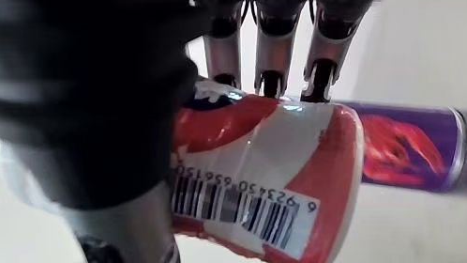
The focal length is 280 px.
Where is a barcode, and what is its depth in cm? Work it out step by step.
Location: (197, 198)
Edges: (175, 182), (310, 230)
Apparent size = √((310 - 175)² + (230 - 182)²) = 143 px
Actual size ≈ 4.5 cm
Distance from the camera = focal length × actual size / apparent size = 280 × 4.5 / 143 = 8.8 cm
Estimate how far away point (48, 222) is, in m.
0.59
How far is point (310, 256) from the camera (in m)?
0.09
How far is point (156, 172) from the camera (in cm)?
6.8
